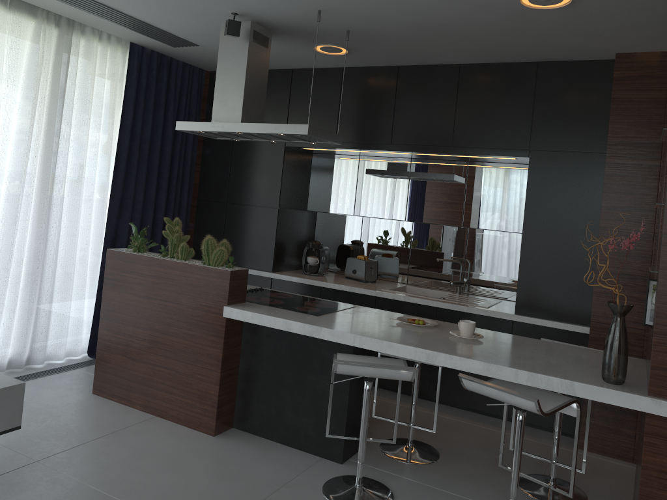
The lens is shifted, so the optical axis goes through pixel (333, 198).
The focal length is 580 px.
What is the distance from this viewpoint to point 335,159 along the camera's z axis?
5320mm

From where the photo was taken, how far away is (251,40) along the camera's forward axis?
378 cm

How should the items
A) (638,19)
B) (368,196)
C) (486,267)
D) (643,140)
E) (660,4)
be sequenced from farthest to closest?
1. (368,196)
2. (486,267)
3. (643,140)
4. (638,19)
5. (660,4)

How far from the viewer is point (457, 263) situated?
16.2 feet

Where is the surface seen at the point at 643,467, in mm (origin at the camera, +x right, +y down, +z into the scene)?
(1247, 1081, 2311)

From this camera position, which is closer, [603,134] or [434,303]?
[603,134]

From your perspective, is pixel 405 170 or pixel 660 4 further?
pixel 405 170

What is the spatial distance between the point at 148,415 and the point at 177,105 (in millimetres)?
2723

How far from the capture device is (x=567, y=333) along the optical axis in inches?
152

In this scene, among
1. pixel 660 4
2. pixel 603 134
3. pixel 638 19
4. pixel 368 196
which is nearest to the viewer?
pixel 660 4

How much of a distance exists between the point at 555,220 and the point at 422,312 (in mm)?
1179

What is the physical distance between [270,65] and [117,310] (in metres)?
2.42

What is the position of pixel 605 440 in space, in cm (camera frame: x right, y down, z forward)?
(171, 152, 361)

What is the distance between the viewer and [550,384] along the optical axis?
2.47 m

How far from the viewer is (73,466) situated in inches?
111

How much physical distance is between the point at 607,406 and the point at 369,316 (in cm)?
163

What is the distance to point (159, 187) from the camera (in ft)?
16.7

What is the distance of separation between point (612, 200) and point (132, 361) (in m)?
3.22

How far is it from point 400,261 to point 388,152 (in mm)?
1074

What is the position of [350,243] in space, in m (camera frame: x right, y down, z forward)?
(0.16, 0.43, 5.42)

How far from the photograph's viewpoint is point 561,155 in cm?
395

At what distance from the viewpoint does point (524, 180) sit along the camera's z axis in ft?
14.8
